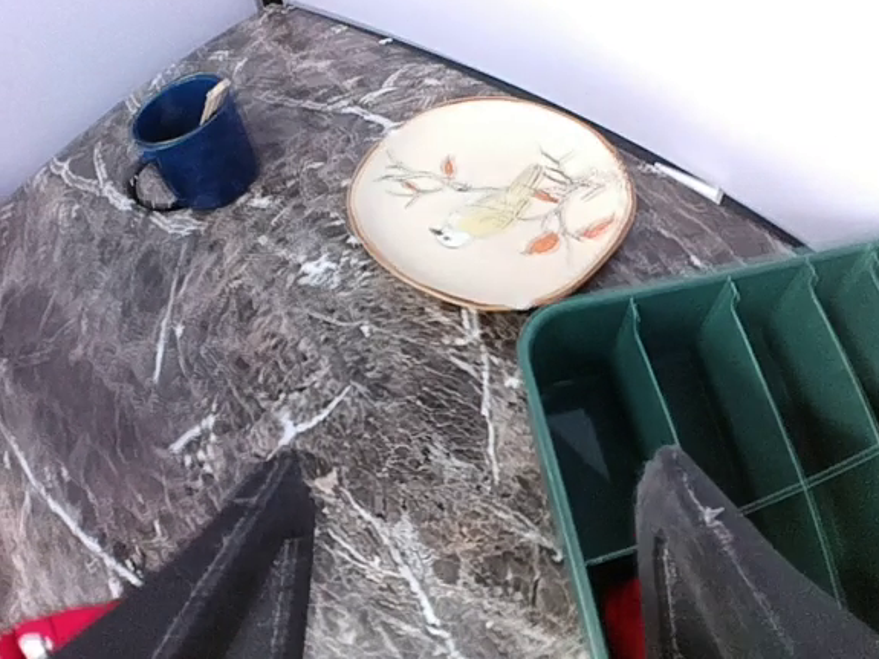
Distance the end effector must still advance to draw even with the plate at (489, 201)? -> That'd be 29.8 cm.
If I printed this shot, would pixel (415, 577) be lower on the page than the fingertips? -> Yes.
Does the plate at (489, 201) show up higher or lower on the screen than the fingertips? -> In the photo, the plate at (489, 201) appears higher than the fingertips.
